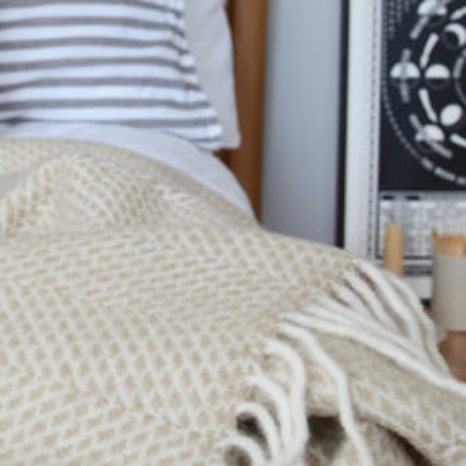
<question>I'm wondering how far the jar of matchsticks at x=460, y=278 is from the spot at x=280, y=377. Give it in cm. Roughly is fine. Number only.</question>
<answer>74</answer>
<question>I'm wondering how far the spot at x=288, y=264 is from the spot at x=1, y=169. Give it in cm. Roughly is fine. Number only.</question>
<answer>36</answer>
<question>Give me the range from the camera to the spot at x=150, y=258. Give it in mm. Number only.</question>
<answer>1173</answer>
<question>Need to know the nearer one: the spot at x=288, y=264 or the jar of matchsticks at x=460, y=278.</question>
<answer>spot at x=288, y=264</answer>
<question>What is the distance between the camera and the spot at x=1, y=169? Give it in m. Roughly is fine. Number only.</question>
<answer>1.48</answer>
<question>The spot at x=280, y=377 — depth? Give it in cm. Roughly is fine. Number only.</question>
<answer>112</answer>
